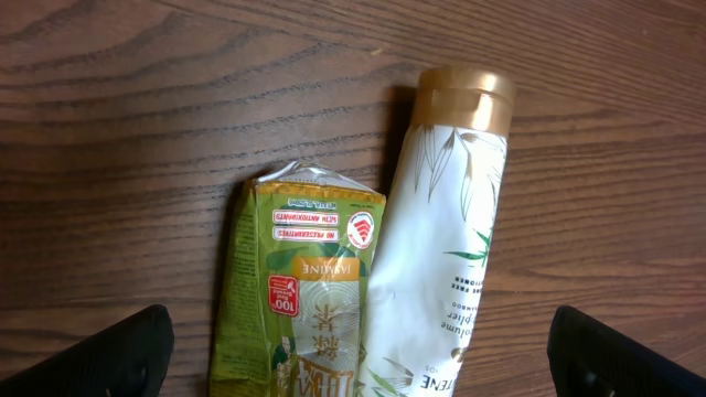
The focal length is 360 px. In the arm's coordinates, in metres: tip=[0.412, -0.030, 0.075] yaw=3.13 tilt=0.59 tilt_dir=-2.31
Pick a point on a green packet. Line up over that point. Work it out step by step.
Green packet: pixel (310, 213)
Spot straight below the gripper: (308, 289)
Gap right in the picture ≈ 0.002 m
Gap up in the picture ≈ 0.027 m
Picture right, in the arm's axes = (cos(yaw), sin(yaw)) = (cos(3.13), sin(3.13)) = (-1.000, 0.012)
Picture up, in the arm's axes = (-sin(yaw), cos(yaw)) = (-0.012, -1.000)
Move = gap right * picture right + gap up * picture up = 0.002 * (-1.000, 0.012) + 0.027 * (-0.012, -1.000) = (-0.002, -0.027) m
Target = tip + move = (0.412, -0.030) + (-0.002, -0.027) = (0.410, -0.057) m
Distance to move = sqrt((-0.002)^2 + (-0.027)^2) = 0.027 m
Lined up to begin with (within 0.02 m)? 0.027 >= 0.02, so no
